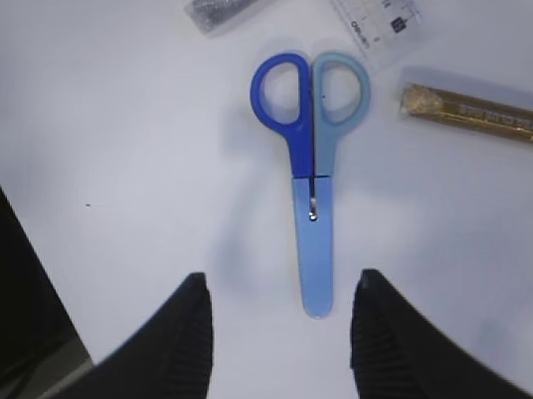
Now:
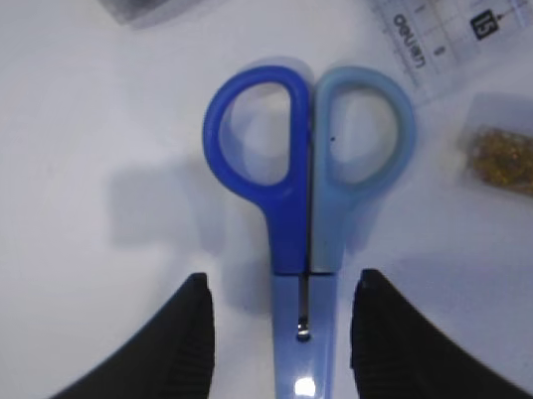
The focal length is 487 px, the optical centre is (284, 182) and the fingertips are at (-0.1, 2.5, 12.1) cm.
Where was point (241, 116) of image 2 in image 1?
[270, 84]
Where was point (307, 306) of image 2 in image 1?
[315, 197]
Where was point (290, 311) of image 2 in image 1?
[304, 198]
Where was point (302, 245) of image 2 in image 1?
[309, 160]
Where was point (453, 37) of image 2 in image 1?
[383, 32]
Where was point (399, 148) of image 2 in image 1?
[362, 99]
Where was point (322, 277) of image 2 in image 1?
[323, 178]
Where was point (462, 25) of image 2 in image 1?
[387, 25]
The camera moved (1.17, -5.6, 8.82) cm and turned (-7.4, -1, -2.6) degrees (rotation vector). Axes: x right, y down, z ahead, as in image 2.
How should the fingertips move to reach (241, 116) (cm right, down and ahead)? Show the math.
In image 1: (270, 84)
Lens distortion: small
Corrected for the turn = (270, 84) rotated by (7.4, 1, 2.6) degrees = (284, 16)
Shift in y = 16 − 116 = -100 px
Pixels from centre = 16 − 182 = -166 px
Depth = (focal length × move down − pixels from centre × move ahead) / shift = (487 × (-5.6) − (-166) × 8.82) / (-100) = (-2727.2 − (-1464.12)) / (-100) = -1263.08 / (-100) = 12.6 cm
Right of the camera = (x − centre x) × depth / focal length = (241 − 284) × 12.6 / 487 = -1.1 cm
Down from the camera = (y − centre y) × depth / focal length = (116 − 182) × 12.6 / 487 = -1.7 cm
Offset = (right, down, depth) − fingertips = (-1.1, -1.7, 12.6) − (-0.1, 2.5, 12.1) = (-1.0, -4.2, 0.5) cm
Between the fingers? no
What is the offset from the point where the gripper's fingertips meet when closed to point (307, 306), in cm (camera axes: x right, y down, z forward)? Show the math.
In image 1: (315, 197)
Lens distortion: small
Corrected for the turn = (315, 197) rotated by (7.4, 1, 2.6) degrees = (324, 136)
Shift in y = 136 − 306 = -170 px
Pixels from centre = 136 − 182 = -46 px
Depth = (focal length × move down − pixels from centre × move ahead) / shift = (487 × (-5.6) − (-46) × 8.82) / (-170) = (-2727.2 − (-405.72)) / (-170) = -2321.48 / (-170) = 13.7 cm
Right of the camera = (x − centre x) × depth / focal length = (307 − 284) × 13.7 / 487 = 0.6 cm
Down from the camera = (y − centre y) × depth / focal length = (306 − 182) × 13.7 / 487 = 3.5 cm
Offset = (right, down, depth) − fingertips = (0.6, 3.5, 13.7) − (-0.1, 2.5, 12.1) = (0.7, 1.0, 1.6) cm
Between the fingers? maybe
